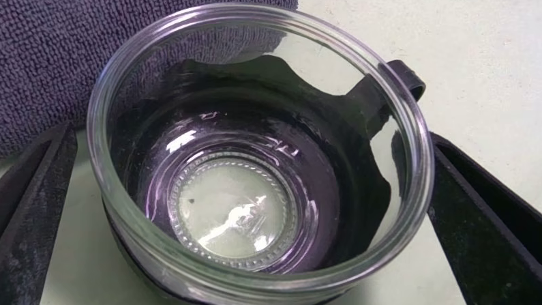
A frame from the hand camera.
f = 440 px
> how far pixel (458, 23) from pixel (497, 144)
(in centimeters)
~6.5 cm
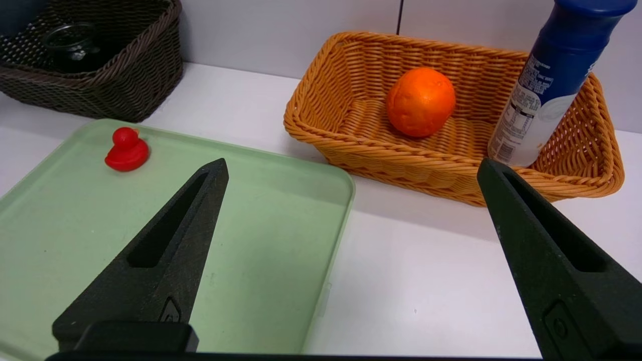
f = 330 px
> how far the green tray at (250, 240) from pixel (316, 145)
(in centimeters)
~11.8 cm
